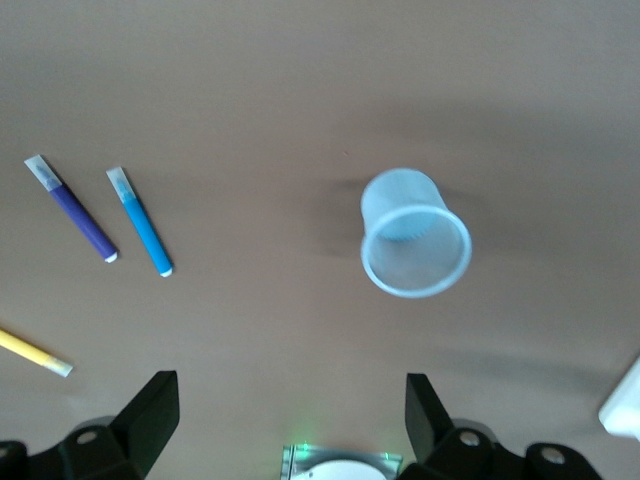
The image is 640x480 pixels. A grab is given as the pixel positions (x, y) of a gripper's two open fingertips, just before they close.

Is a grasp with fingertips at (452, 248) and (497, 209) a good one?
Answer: No

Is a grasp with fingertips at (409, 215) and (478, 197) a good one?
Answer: Yes

